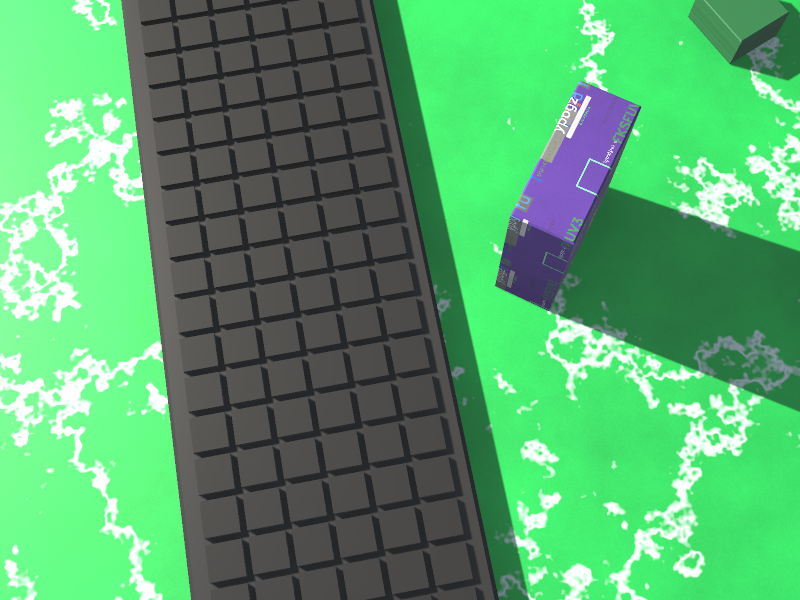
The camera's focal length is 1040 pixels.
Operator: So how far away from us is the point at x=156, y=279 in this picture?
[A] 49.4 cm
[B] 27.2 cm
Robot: [A]
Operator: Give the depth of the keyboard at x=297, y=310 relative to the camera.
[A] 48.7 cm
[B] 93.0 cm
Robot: [A]
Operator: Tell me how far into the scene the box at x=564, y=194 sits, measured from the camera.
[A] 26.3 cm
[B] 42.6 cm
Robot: [B]
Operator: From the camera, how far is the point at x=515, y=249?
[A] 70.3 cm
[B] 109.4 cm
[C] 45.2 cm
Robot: [C]
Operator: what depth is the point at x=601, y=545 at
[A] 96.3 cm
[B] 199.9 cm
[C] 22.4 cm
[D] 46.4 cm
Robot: [D]
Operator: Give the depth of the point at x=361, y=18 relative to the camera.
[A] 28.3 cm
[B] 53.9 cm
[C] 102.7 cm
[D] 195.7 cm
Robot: [B]
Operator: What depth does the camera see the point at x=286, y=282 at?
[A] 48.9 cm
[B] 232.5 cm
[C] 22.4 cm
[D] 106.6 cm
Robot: [A]
